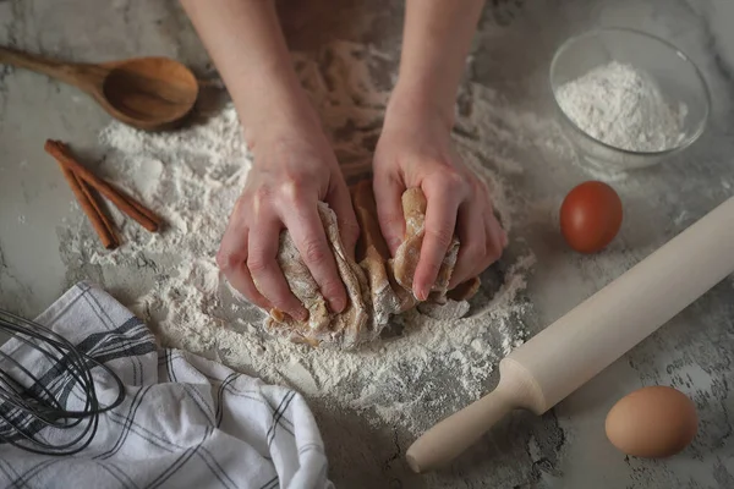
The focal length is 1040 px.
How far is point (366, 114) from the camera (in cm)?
74.3
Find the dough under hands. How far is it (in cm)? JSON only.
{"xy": [363, 276], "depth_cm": 62.6}
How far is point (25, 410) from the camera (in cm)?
59.4
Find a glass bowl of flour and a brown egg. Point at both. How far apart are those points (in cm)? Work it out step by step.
Glass bowl of flour: pixel (628, 98), depth ≈ 73.3 cm
Brown egg: pixel (652, 422), depth ≈ 59.8 cm
Difference across the image ≈ 20.7 cm
Depth difference = 73.3 - 59.8 = 13.5 cm
Distance = sqrt(difference across the image^2 + depth difference^2) = sqrt(20.7^2 + 13.5^2) = 24.7 cm
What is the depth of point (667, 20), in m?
0.82
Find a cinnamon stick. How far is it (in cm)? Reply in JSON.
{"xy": [104, 187], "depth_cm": 69.1}
